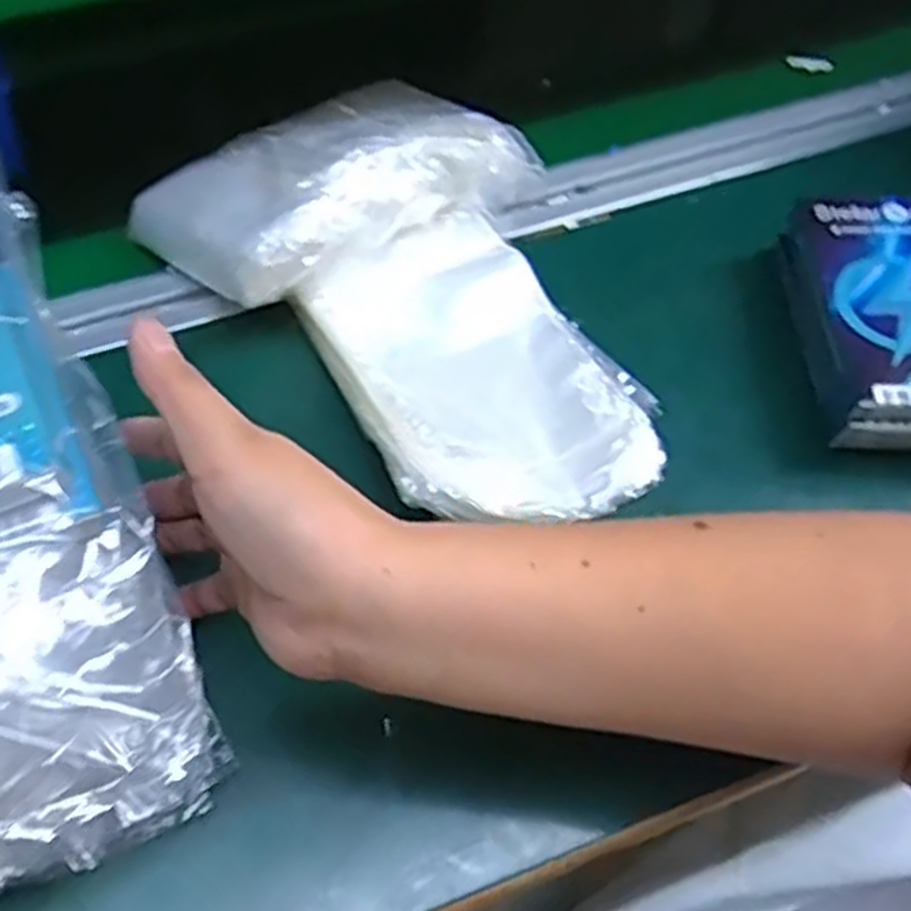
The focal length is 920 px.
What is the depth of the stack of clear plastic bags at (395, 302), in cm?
44.4
